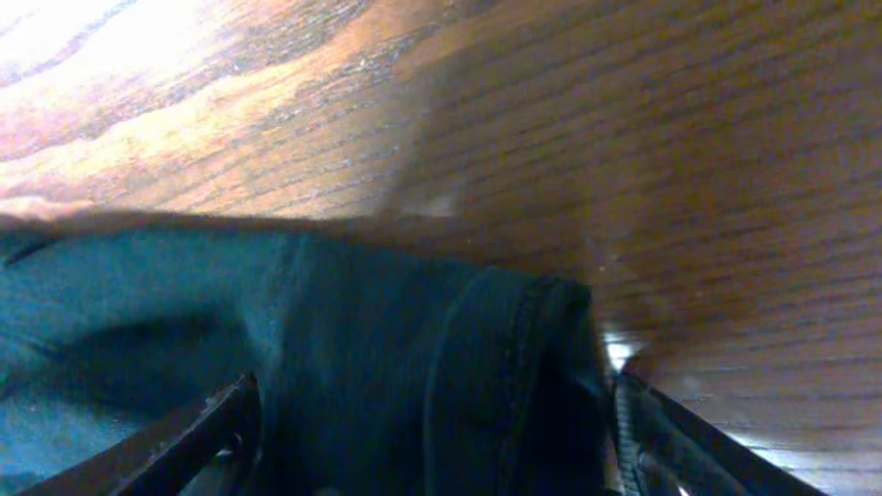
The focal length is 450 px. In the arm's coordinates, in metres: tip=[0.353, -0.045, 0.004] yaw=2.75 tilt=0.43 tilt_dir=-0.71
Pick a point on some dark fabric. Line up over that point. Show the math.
Dark fabric: pixel (390, 342)
Going straight down, the gripper lands at: (453, 385)
Gap right in the picture: about -0.018 m
Gap up in the picture: about 0.005 m
Picture right, in the arm's axes = (cos(yaw), sin(yaw)) = (cos(2.75), sin(2.75)) = (-0.924, 0.382)
Picture up, in the arm's axes = (-sin(yaw), cos(yaw)) = (-0.382, -0.924)
Move = gap right * picture right + gap up * picture up = -0.018 * (-0.924, 0.382) + 0.005 * (-0.382, -0.924) = (0.015, -0.011) m
Target = tip + move = (0.353, -0.045) + (0.015, -0.011) = (0.368, -0.056) m
Distance to move = sqrt(0.015^2 + (-0.011)^2) = 0.019 m
Lined up already (within 0.02 m)? 0.019 < 0.02, so yes
